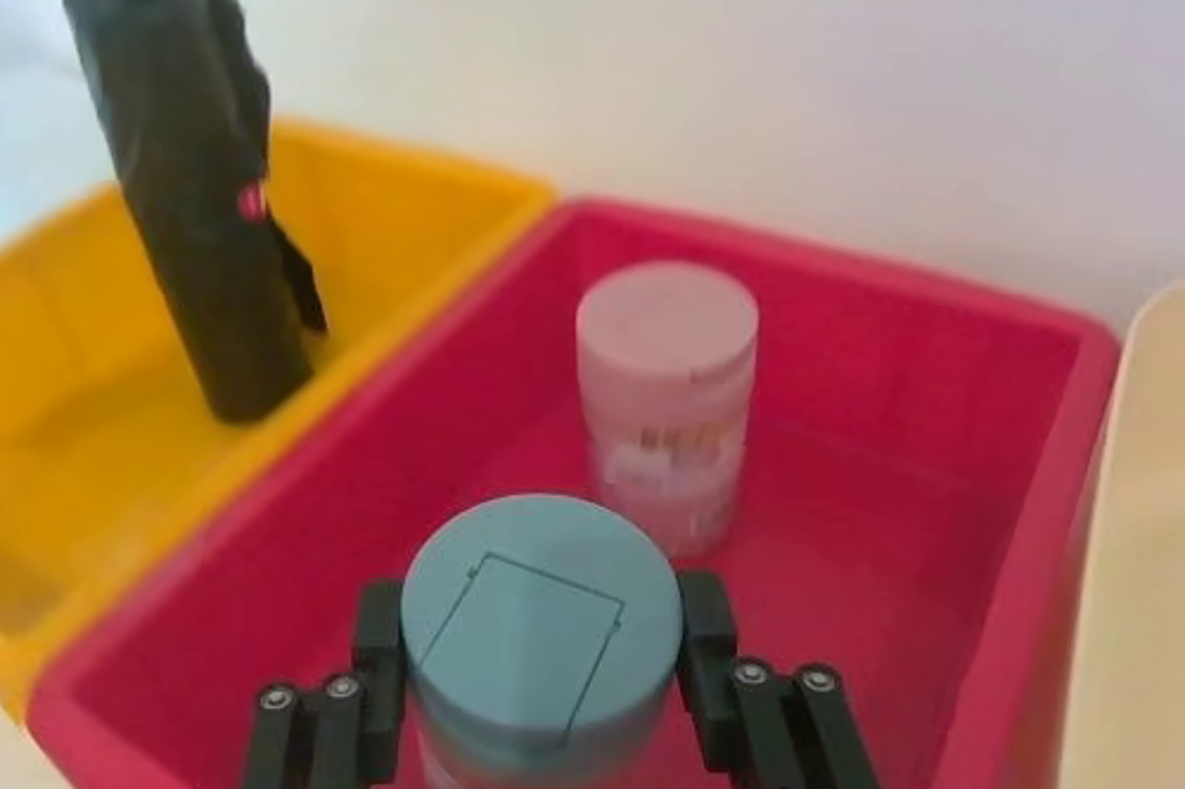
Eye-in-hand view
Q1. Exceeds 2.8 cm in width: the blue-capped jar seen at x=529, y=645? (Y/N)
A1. Y

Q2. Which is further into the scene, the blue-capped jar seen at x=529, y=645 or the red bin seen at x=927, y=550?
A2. The red bin

